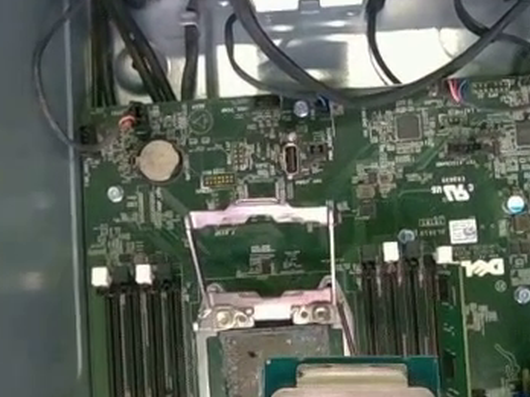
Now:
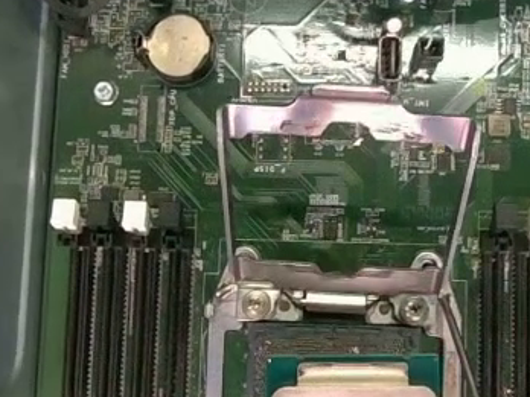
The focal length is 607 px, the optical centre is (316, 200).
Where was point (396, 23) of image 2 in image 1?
[293, 135]
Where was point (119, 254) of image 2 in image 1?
[135, 297]
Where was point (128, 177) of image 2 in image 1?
[135, 246]
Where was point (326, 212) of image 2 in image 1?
[263, 256]
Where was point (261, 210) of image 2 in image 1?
[221, 259]
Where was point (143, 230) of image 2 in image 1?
[149, 281]
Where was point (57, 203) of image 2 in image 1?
[94, 270]
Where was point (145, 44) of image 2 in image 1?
[137, 162]
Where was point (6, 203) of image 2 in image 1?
[63, 273]
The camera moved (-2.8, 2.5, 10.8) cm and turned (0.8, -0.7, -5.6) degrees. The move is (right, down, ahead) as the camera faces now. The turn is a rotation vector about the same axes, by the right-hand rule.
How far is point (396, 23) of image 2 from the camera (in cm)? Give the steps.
Same point in image 1: (293, 135)
Lens distortion: small
Corrected for the turn = (293, 135) rotated by (-0.8, 0.7, 5.6) degrees = (306, 142)
Parallax in y = 142 - 23 = 119 px
Pixels from centre = 142 - 200 = -58 px
Depth = (focal length * move down - pixels from centre * move ahead) / parallax = (607 * 2.5 - (-58) * 10.8) / 119 = (1517.5 - (-626.4)) / 119 = 2143.9 / 119 = 18.0 cm
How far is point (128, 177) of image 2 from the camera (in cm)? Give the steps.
Same point in image 1: (135, 246)
Lens distortion: small
Corrected for the turn = (135, 246) rotated by (-0.8, 0.7, 5.6) degrees = (139, 237)
Parallax in y = 237 - 177 = 60 px
Pixels from centre = 237 - 200 = 37 px
Depth = (focal length * move down - pixels from centre * move ahead) / parallax = (607 * 2.5 - 37 * 10.8) / 60 = (1517.5 - 399.6) / 60 = 1117.9 / 60 = 18.6 cm
